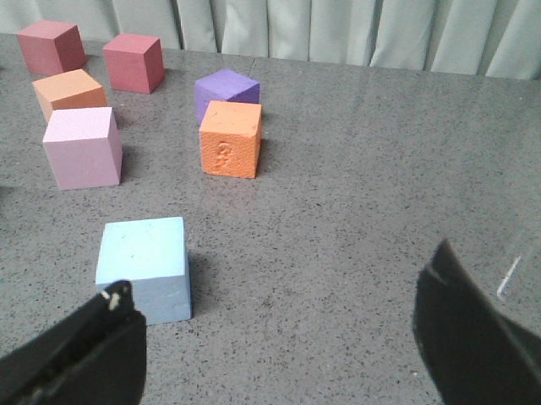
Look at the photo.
Given the gripper's current pointing direction, how far ahead of the fingertips is the smooth block at (144, 252)?
174 millimetres.
how far till the fingertips are even with the pebbled block at (230, 130)
329 millimetres in the pointing direction.
Quick one: lateral offset from the jaws to the pebbled block at (230, 130)?
Should be 44 millimetres to the left.
